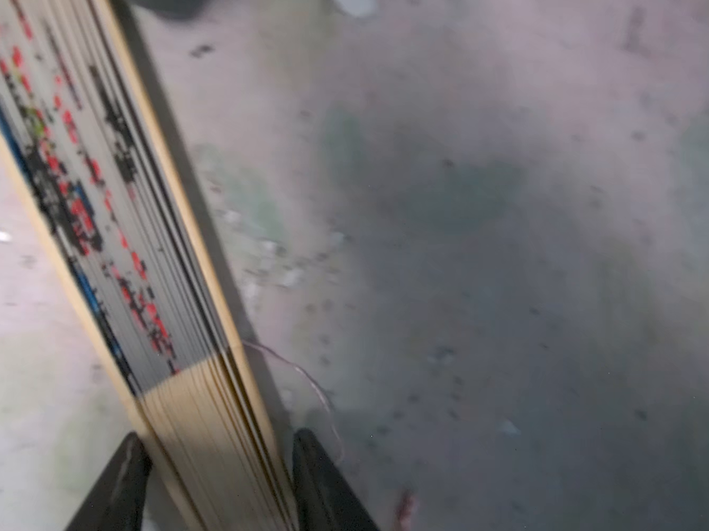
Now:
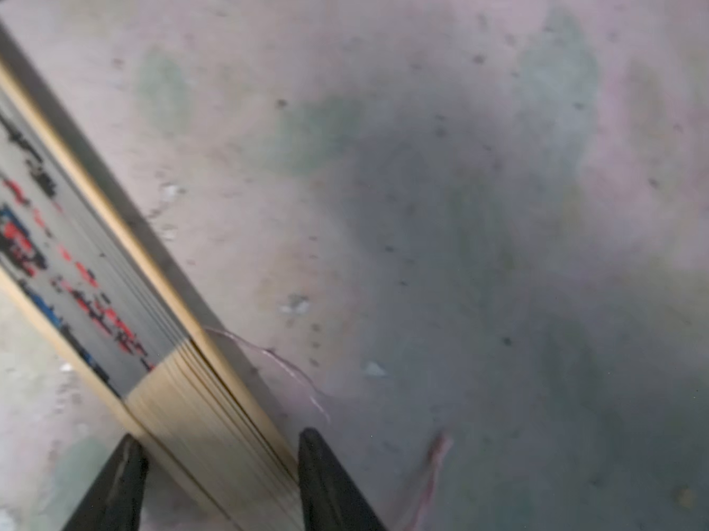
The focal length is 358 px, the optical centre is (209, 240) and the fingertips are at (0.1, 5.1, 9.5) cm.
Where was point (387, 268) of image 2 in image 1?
[531, 330]
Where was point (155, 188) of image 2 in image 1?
[325, 233]
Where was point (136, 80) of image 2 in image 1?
[320, 132]
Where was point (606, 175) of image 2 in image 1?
out of view
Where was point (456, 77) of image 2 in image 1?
[615, 152]
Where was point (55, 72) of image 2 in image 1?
[247, 118]
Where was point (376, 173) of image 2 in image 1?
[530, 237]
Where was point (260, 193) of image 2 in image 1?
[420, 246]
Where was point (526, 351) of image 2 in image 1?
[661, 427]
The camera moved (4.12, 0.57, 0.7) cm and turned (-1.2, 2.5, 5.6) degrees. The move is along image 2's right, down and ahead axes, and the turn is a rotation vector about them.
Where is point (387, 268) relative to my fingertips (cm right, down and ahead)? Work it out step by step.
Match in image 1: (531, 330)
Lens distortion: small
Without the rotation = (531, 330) rotated by (1.2, -2.5, -5.6) degrees = (509, 289)
Disparity in x = 509 - 387 = 122 px
Pixels from centre = 509 - 209 = 300 px
Depth = (focal length × move right - pixels from centre × move ahead) / disparity = (358 × 4.12 - 300 × 0.7) / 122 = (1474.96 - 210) / 122 = 1264.96 / 122 = 10.4 cm
Right of the camera = (x - centre x) × depth / focal length = (387 - 209) × 10.4 / 358 = 5.2 cm
Down from the camera = (y - centre y) × depth / focal length = (268 - 240) × 10.4 / 358 = 0.8 cm
From the fingertips = (right, down, depth) - fingertips = (5.2, 0.8, 10.4) - (0.1, 5.1, 9.5) = (5.1, -4.3, 0.9) cm
Between the fingers? no
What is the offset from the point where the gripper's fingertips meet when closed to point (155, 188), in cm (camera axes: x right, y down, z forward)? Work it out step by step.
Match in image 1: (325, 233)
Lens distortion: small
Without the rotation = (325, 233) rotated by (1.2, -2.5, -5.6) degrees = (307, 215)
Disparity in x = 307 - 155 = 152 px
Pixels from centre = 307 - 209 = 98 px
Depth = (focal length × move right - pixels from centre × move ahead) / disparity = (358 × 4.12 - 98 × 0.7) / 152 = (1474.96 - 68.6) / 152 = 1406.36 / 152 = 9.3 cm
Right of the camera = (x - centre x) × depth / focal length = (155 - 209) × 9.3 / 358 = -1.4 cm
Down from the camera = (y - centre y) × depth / focal length = (188 - 240) × 9.3 / 358 = -1.4 cm
From the fingertips = (right, down, depth) - fingertips = (-1.4, -1.4, 9.3) - (0.1, 5.1, 9.5) = (-1.5, -6.5, -0.2) cm
Between the fingers? no
